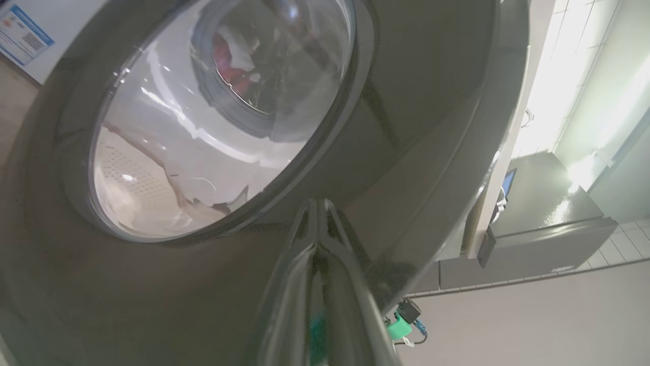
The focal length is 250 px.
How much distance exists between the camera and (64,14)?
0.362 meters
